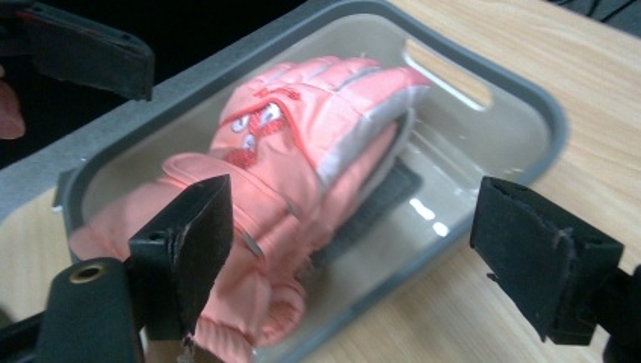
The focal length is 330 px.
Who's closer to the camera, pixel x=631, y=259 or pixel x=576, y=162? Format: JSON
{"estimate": "pixel x=631, y=259"}
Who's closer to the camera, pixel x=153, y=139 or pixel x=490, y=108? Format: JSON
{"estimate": "pixel x=490, y=108"}
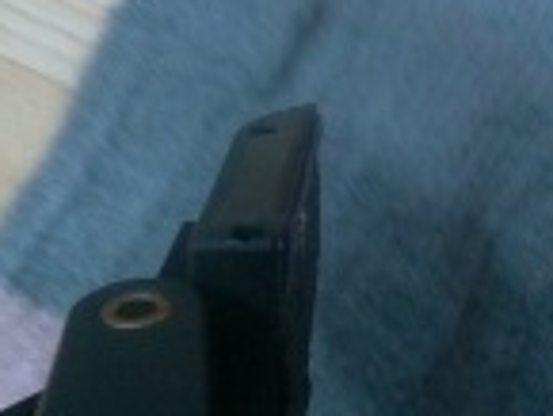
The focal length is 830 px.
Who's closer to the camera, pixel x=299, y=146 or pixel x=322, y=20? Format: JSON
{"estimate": "pixel x=299, y=146"}
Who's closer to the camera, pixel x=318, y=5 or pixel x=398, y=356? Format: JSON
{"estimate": "pixel x=398, y=356"}
